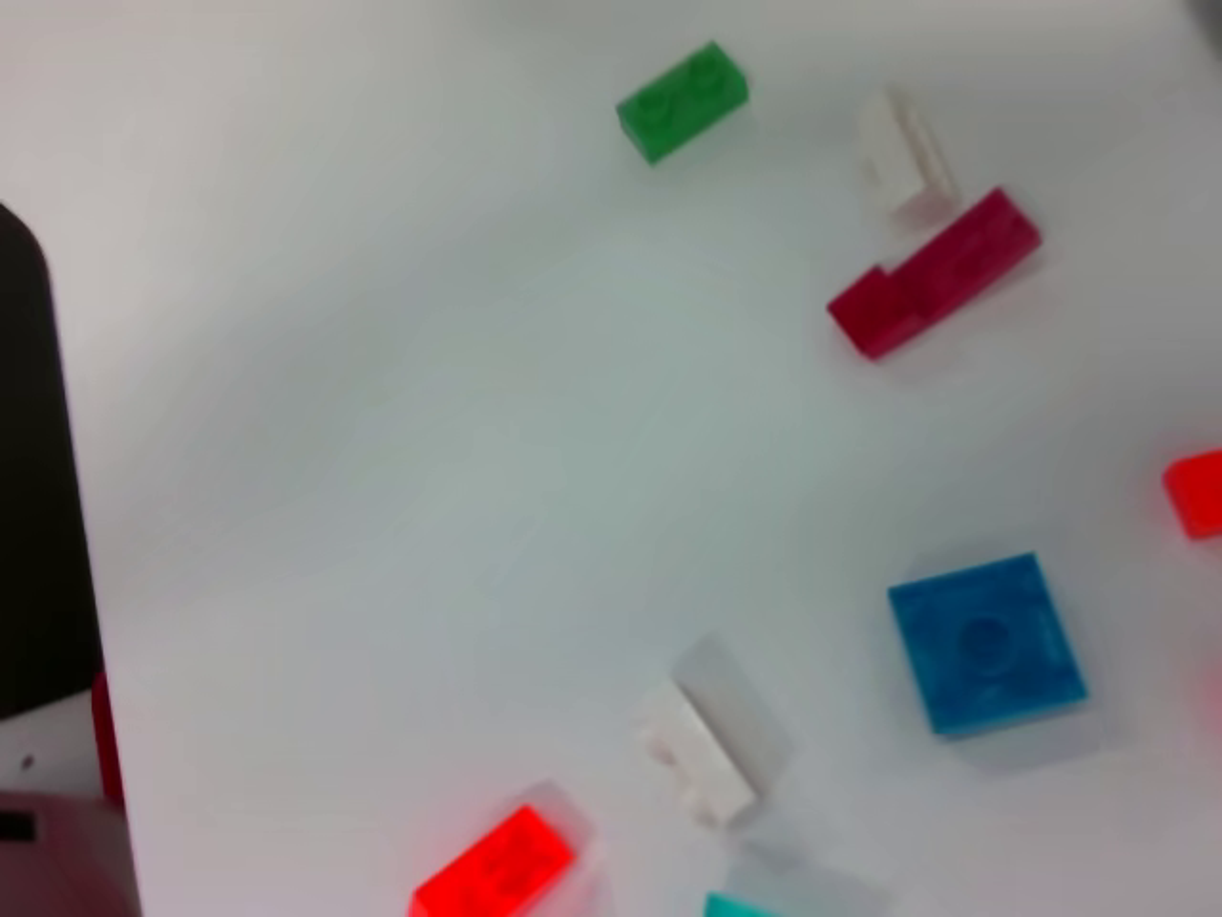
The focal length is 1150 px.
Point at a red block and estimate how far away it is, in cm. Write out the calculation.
Pixel: (1194, 478)
Endpoints: (1192, 457), (1192, 537)
Apparent span = 537 - 457 = 80 px
Real span ≈ 1.7 cm
Depth = focal length · real span / apparent span = 1150 · 1.7 / 80 = 24.4 cm
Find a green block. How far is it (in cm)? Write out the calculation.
Pixel: (697, 90)
Endpoints: (630, 138), (735, 66)
Apparent span = √((735 - 630)² + (138 - 66)²) = 127 px
Real span ≈ 3.4 cm
Depth = focal length · real span / apparent span = 1150 · 3.4 / 127 = 30.8 cm
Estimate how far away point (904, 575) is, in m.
0.259
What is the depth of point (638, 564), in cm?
27.2
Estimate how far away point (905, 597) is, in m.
0.250
